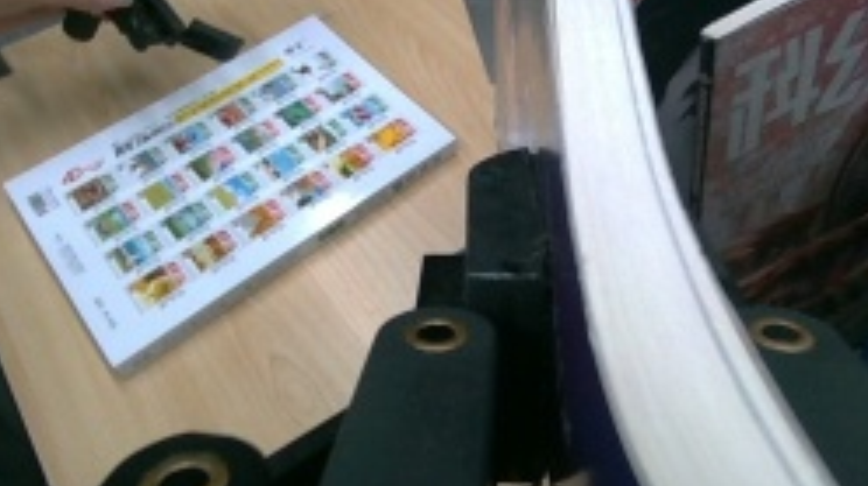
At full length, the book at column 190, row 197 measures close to 254 mm.
